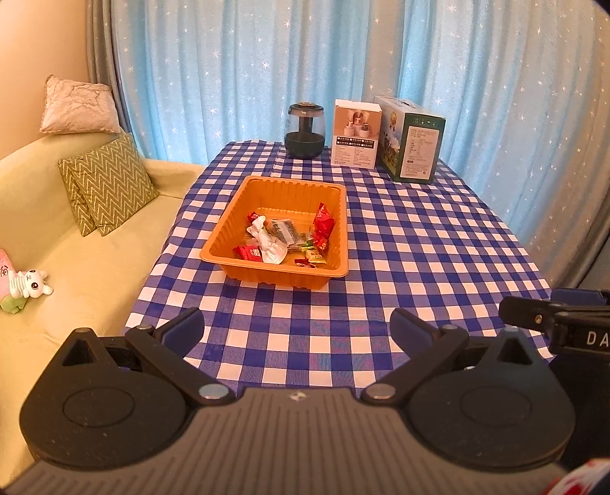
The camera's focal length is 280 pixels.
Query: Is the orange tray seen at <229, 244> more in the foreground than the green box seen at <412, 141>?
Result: yes
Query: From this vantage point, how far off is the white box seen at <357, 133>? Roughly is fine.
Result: 30 in
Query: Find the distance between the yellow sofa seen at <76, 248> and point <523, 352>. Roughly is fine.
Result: 53 in
